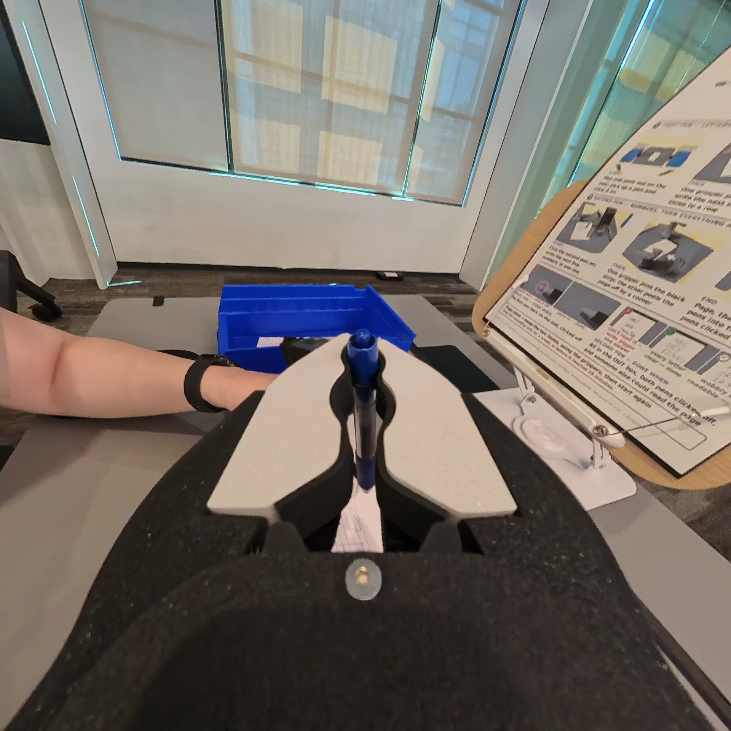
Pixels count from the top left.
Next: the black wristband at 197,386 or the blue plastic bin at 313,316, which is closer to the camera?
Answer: The black wristband.
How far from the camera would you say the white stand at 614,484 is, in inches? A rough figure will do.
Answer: Approx. 17 inches.
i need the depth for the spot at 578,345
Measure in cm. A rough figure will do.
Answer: Approx. 35 centimeters.
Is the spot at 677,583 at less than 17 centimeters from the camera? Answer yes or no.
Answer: No.
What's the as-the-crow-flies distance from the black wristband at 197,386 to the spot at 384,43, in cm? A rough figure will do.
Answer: Approx. 316 centimeters.
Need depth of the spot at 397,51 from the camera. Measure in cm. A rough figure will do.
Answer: Approx. 236 centimeters.
